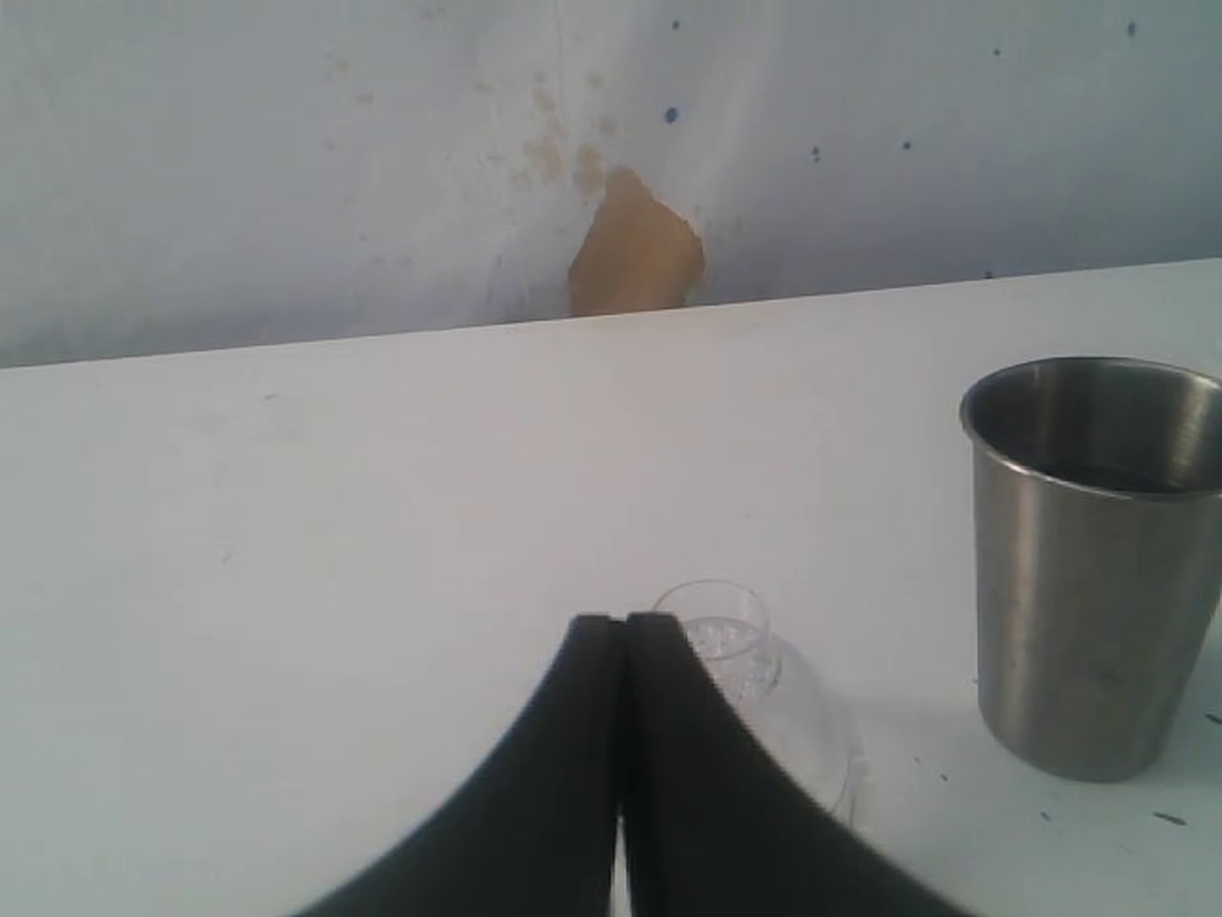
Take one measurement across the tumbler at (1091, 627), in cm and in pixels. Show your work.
True span ~ 14.2 cm
Opposite edges: (1091, 358), (1091, 780)
Apparent span = 780 - 358 = 422 px
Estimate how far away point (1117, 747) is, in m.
0.312
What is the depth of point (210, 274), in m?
0.741
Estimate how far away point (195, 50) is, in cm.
65.4
